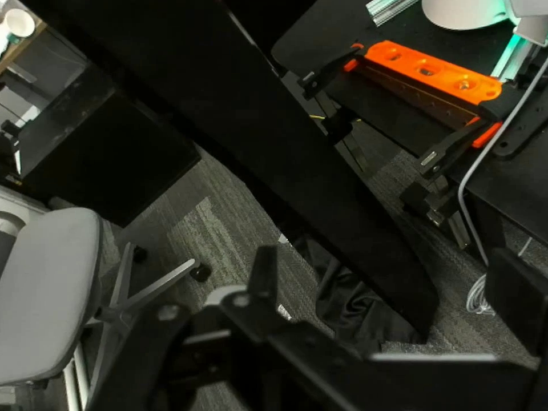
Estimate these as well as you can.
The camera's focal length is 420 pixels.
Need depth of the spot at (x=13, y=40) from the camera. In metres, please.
1.7 meters
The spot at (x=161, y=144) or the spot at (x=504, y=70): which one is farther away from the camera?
the spot at (x=161, y=144)
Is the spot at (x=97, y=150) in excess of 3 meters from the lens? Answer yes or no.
no
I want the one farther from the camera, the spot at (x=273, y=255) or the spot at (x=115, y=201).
the spot at (x=115, y=201)
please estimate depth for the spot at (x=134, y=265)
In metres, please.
1.9 meters
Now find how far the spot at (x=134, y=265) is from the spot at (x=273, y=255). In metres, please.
1.9 meters
